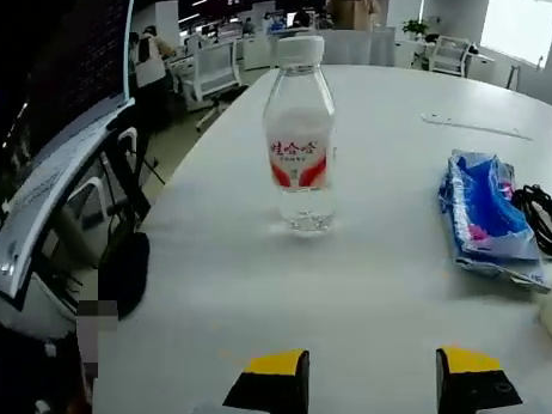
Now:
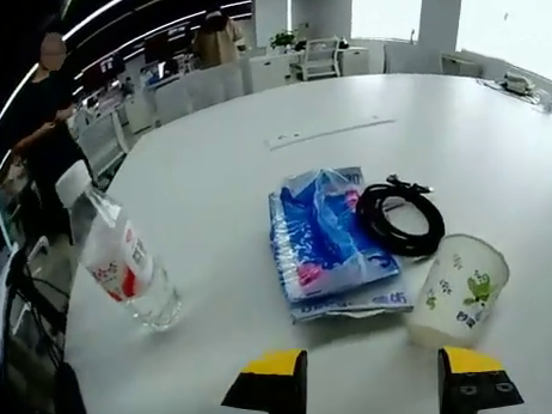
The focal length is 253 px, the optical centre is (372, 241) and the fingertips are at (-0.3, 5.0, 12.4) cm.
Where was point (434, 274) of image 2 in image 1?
out of view
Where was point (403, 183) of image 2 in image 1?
[544, 194]
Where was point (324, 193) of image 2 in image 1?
[495, 175]
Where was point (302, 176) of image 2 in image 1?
[474, 154]
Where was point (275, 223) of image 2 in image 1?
[454, 182]
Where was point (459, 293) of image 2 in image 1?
out of view
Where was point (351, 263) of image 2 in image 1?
[521, 236]
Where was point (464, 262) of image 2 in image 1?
out of view
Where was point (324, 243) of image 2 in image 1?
[495, 213]
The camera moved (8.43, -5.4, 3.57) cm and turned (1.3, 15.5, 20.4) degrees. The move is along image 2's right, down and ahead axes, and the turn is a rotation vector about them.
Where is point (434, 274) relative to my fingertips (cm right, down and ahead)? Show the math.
In image 1: out of view, so can't triangulate
Depth by eye ≈ 18.3 cm
Right of the camera ≈ 4.6 cm
Down from the camera ≈ 2.5 cm
From the fingertips = (right, down, depth) − fingertips = (4.6, 2.5, 18.3) − (-0.3, 5.0, 12.4) = (4.9, -2.5, 5.9) cm
Between the fingers? no
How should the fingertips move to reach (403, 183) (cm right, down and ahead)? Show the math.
In image 1: (544, 194)
Lens distortion: too large to triangulate
Depth by eye ≈ 31.0 cm
Right of the camera = (x − centre x) × depth ÷ focal length = (403 − 372) × 31.0 ÷ 253 = 3.8 cm
Down from the camera = (y − centre y) × depth ÷ focal length = (183 − 241) × 31.0 ÷ 253 = -7.1 cm
From the fingertips = (right, down, depth) − fingertips = (3.8, -7.1, 31.0) − (-0.3, 5.0, 12.4) = (4.1, -12.1, 18.6) cm
Between the fingers? no
